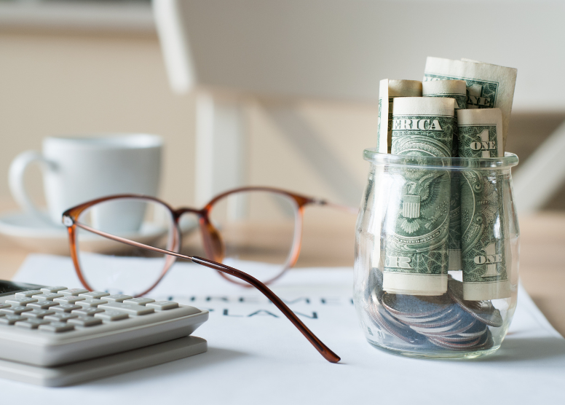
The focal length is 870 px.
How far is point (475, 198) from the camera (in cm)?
30.1
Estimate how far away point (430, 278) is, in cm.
29.5
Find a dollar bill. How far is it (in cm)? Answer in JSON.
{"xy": [418, 199], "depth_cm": 30.0}
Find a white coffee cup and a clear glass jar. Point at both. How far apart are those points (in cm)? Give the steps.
White coffee cup: at (89, 171), depth ~ 49.1 cm
Clear glass jar: at (437, 255), depth ~ 29.6 cm
Difference in the image plane ~ 16.6 cm
Depth difference = 49.1 - 29.6 = 19.5 cm
Distance = sqrt(difference in the image plane**2 + depth difference**2) = sqrt(16.6**2 + 19.5**2) = 25.6 cm
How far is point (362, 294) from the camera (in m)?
0.313
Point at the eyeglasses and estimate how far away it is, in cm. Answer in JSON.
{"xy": [159, 231], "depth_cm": 48.4}
